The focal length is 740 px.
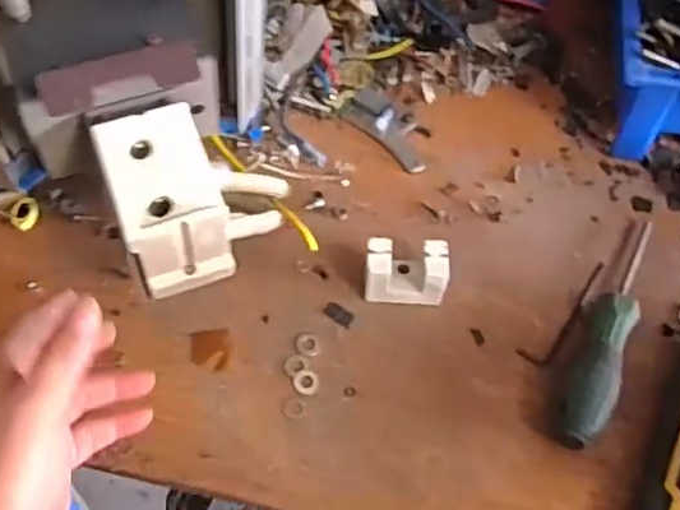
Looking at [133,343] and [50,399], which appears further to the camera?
[133,343]

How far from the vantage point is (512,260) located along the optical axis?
532 mm

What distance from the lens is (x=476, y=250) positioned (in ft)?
1.75

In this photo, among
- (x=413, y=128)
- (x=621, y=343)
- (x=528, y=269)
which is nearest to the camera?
(x=621, y=343)

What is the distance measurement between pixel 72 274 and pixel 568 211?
0.36 metres

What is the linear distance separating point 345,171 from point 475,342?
167 millimetres

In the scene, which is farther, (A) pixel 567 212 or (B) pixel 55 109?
(A) pixel 567 212

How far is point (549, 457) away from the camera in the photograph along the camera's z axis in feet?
1.50

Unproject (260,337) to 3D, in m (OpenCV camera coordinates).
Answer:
(-0.053, 0.055, 0.489)

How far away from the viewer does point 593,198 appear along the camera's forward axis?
56.8 centimetres

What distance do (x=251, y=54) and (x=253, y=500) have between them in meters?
0.29

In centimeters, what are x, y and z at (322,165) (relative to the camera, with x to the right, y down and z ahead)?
(-1.4, -6.9, 56.8)

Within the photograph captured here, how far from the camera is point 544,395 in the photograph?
475mm

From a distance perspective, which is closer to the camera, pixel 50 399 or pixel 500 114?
pixel 50 399

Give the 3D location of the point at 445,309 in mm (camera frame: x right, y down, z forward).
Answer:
(72, 37, 507)

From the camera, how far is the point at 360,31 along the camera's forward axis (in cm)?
62.5

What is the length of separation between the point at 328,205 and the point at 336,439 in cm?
17.7

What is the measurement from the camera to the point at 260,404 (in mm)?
463

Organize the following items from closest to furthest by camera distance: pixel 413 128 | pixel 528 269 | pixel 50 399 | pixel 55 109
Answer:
pixel 50 399
pixel 55 109
pixel 528 269
pixel 413 128

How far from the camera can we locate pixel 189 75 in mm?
375

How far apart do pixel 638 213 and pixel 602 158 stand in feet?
0.19

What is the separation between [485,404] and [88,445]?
9.53 inches

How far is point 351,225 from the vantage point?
54.1cm
